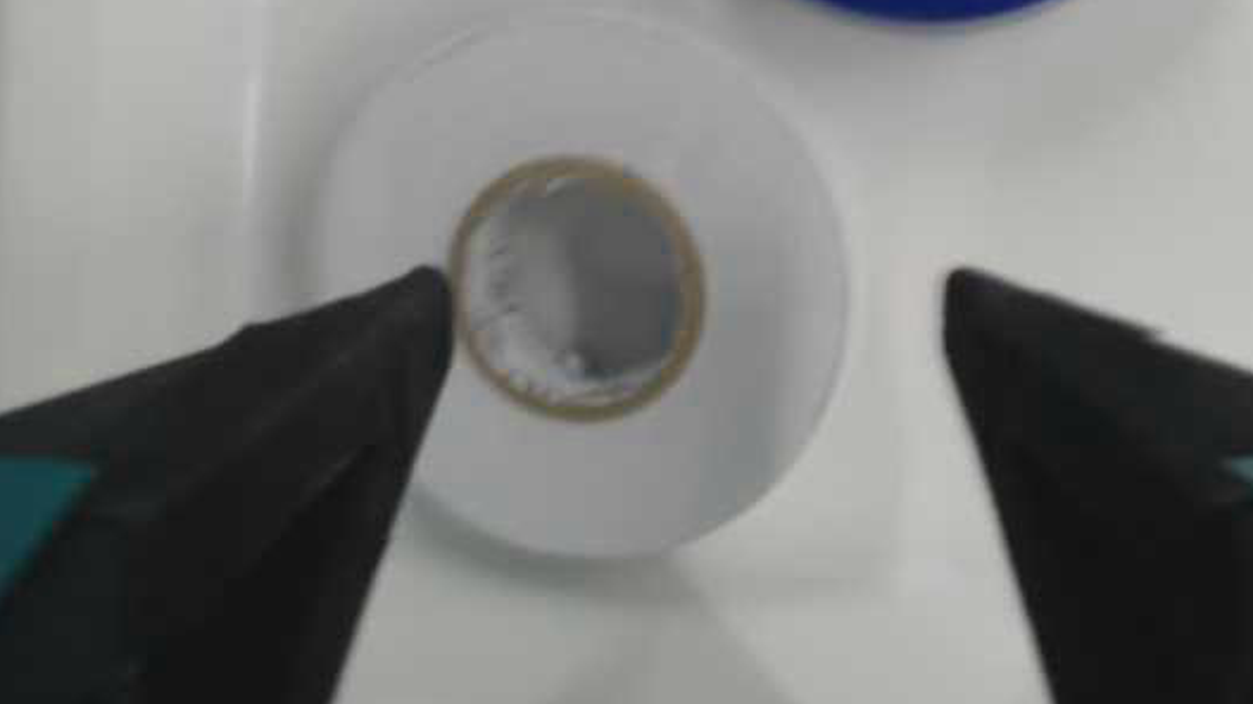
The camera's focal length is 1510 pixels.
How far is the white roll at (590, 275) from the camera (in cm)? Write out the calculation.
Actual size ≈ 7.6 cm
Endpoints: (473, 34), (712, 525)
Size in pixels = √((712 − 473)² + (525 − 34)²) = 546 px
Depth = focal length × actual size ÷ size in pixels = 1510 × 7.6 ÷ 546 = 21.0 cm
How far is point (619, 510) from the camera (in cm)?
21.4
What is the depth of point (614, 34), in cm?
20.8
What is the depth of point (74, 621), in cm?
9.0
